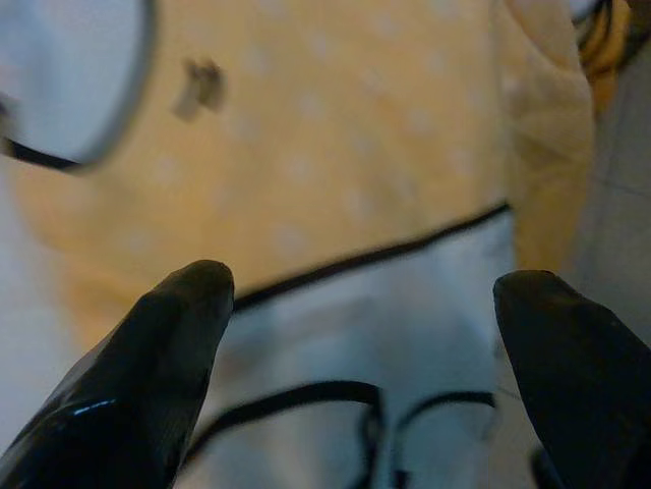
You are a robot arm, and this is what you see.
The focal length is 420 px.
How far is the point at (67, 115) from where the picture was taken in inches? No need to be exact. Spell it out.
Six inches

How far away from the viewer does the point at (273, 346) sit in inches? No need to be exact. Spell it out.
Five inches

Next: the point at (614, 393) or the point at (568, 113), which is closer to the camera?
The point at (614, 393)

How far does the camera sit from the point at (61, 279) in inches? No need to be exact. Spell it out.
Five inches

